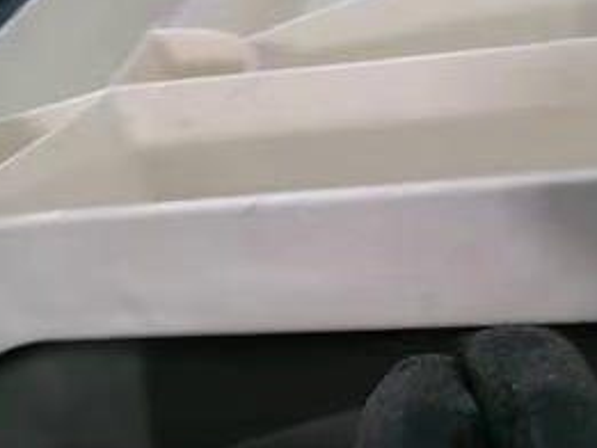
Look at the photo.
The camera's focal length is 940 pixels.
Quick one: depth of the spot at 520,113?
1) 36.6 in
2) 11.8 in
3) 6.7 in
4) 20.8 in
3
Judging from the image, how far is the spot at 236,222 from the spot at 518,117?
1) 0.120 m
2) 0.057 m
2
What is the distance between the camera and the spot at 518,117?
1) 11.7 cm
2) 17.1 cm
2
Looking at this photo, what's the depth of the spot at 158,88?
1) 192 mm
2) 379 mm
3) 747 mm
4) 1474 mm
1
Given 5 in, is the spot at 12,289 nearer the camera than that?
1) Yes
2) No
2
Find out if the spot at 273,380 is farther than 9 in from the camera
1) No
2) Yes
1
